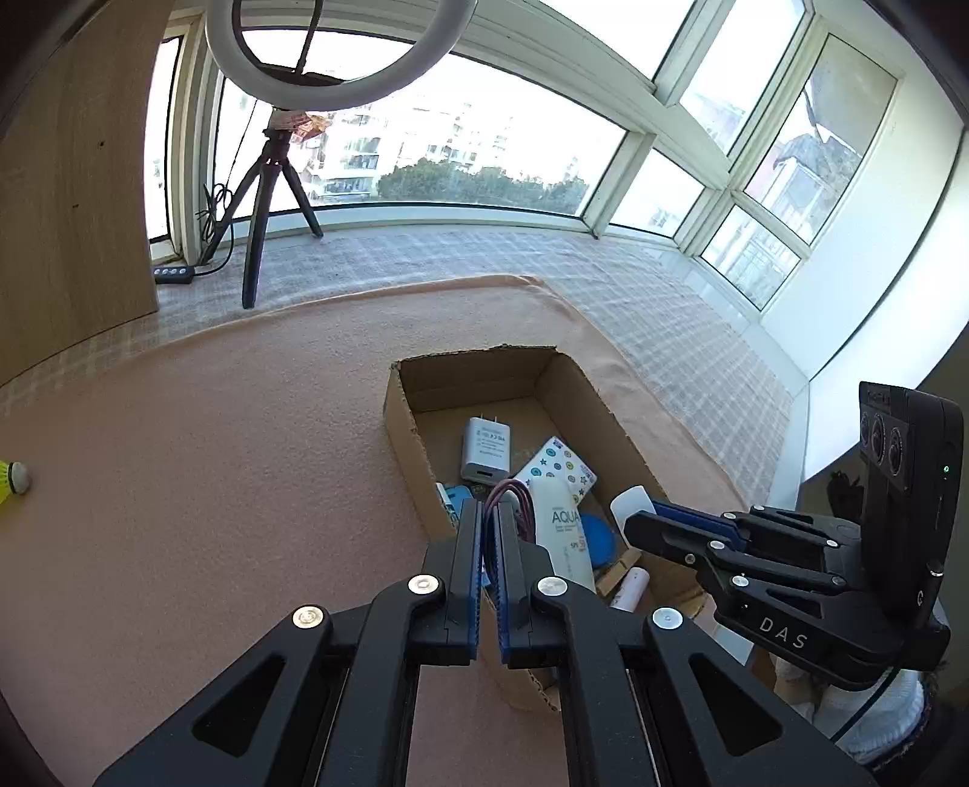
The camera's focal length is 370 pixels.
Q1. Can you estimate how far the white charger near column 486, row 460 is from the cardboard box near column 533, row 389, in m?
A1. About 0.124 m.

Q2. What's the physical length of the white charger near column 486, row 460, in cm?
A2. About 5.1 cm.

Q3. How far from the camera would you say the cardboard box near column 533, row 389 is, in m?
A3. About 0.374 m.

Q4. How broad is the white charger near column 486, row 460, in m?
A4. About 0.036 m.

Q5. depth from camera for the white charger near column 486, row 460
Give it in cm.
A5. About 27.6 cm.

